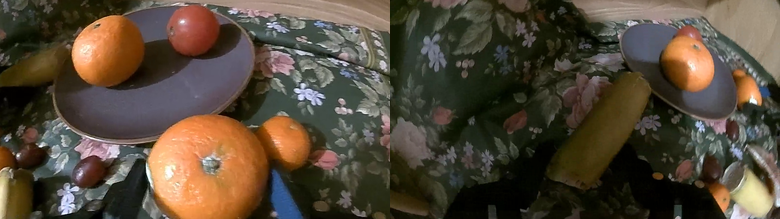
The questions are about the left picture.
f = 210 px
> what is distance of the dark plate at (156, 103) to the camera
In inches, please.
The dark plate at (156, 103) sits about 6.5 in away.
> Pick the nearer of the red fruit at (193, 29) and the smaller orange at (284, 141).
The smaller orange.
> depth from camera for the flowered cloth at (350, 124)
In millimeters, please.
It's 154 mm away.
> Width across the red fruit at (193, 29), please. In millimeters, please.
Probably around 48 mm.
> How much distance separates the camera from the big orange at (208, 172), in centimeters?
Estimated at 8.8 cm.
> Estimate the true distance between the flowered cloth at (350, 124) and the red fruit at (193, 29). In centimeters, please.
The distance is about 15.8 cm.
